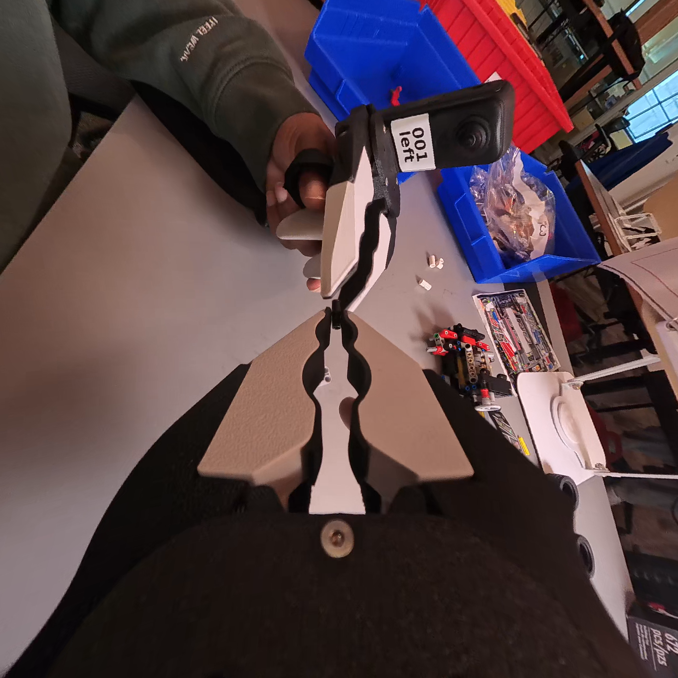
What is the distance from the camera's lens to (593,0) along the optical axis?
2.21 m

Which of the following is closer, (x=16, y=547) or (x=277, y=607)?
(x=277, y=607)

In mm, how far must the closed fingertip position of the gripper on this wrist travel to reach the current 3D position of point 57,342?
166

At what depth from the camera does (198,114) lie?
251 mm

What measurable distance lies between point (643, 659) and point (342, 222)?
0.62 metres

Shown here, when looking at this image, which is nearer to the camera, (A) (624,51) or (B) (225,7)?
(B) (225,7)

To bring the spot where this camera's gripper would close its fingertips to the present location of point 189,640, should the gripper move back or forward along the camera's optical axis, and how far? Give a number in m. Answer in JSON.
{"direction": "back", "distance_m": 0.113}

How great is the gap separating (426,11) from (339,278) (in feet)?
2.07

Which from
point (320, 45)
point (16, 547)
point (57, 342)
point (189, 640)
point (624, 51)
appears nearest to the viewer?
point (189, 640)

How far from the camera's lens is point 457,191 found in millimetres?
447

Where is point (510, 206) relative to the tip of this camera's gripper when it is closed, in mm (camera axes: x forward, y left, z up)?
(296, -270, 195)

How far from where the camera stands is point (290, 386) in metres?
0.09

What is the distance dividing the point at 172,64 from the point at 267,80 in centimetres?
7.8

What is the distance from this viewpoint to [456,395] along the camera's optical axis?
3.33 inches

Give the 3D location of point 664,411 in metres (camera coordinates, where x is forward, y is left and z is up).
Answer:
(1.257, -1.438, -0.322)

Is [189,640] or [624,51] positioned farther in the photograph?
[624,51]

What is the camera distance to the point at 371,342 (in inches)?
4.26

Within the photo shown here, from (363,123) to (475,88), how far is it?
0.08 metres

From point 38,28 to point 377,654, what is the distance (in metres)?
0.29

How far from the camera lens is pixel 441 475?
6.4cm

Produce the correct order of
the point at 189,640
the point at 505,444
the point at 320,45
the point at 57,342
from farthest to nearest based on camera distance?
1. the point at 320,45
2. the point at 57,342
3. the point at 505,444
4. the point at 189,640

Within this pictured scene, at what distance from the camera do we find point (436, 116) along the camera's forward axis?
0.642 feet

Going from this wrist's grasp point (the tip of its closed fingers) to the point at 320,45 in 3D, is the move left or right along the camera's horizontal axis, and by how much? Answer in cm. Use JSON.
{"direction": "left", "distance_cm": 2.2}

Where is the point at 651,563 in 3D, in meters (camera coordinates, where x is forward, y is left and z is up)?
(0.987, -1.084, -0.780)

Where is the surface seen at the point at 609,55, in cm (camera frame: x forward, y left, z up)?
(216.2, -205.7, 215.1)

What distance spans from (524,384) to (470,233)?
24.5cm

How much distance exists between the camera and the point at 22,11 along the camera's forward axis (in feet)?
0.46
